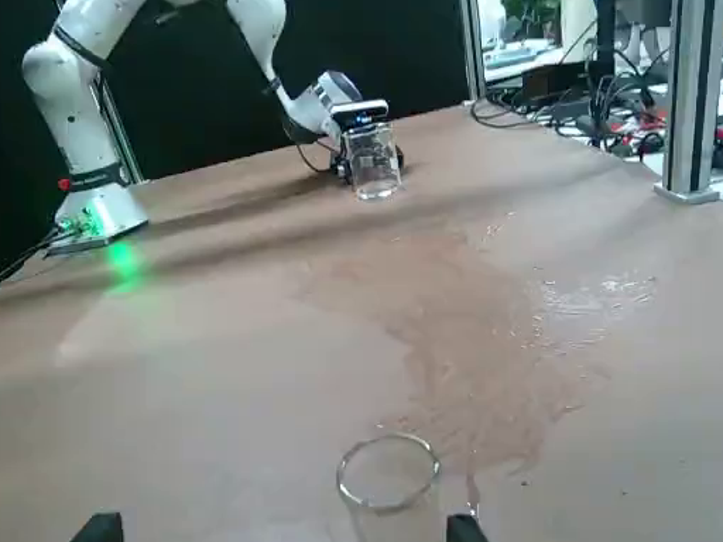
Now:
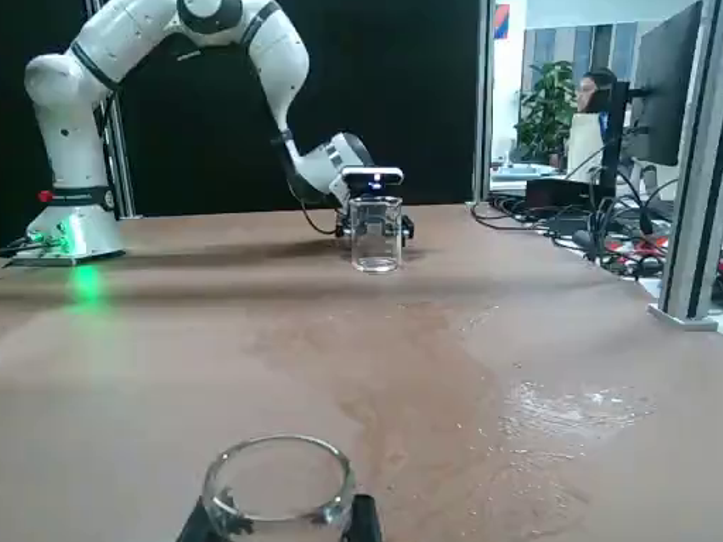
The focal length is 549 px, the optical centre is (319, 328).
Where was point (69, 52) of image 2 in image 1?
[53, 37]
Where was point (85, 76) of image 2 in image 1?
[76, 60]
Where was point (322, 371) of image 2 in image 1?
[365, 305]
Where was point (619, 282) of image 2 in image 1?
[624, 166]
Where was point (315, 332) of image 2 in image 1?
[349, 269]
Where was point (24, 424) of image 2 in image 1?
[128, 396]
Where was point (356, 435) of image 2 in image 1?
[407, 356]
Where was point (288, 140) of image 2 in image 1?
[278, 87]
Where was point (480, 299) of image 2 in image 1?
[494, 208]
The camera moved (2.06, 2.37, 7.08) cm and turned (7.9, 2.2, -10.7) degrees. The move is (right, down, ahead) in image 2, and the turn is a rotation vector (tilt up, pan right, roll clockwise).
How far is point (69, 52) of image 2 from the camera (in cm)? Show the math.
Match in image 1: (53, 37)
Lens distortion: small
Corrected for the turn = (53, 37) rotated by (-7.9, -2.2, 10.7) degrees = (95, 81)
Parallax in y = 81 - 52 = 29 px
Pixels from centre = 81 - 328 = -247 px
Depth = (focal length * move down - pixels from centre * move ahead) / parallax = (549 * 2.37 - (-247) * 7.08) / 29 = (1301.13 - (-1748.76)) / 29 = 3049.89 / 29 = 105.2 cm
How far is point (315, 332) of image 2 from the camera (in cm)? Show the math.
Match in image 1: (349, 269)
Lens distortion: small
Corrected for the turn = (349, 269) rotated by (-7.9, -2.2, 10.7) degrees = (331, 349)
Parallax in y = 349 - 332 = 17 px
Pixels from centre = 349 - 328 = 21 px
Depth = (focal length * move down - pixels from centre * move ahead) / parallax = (549 * 2.37 - 21 * 7.08) / 17 = (1301.13 - 148.68) / 17 = 1152.45 / 17 = 67.8 cm
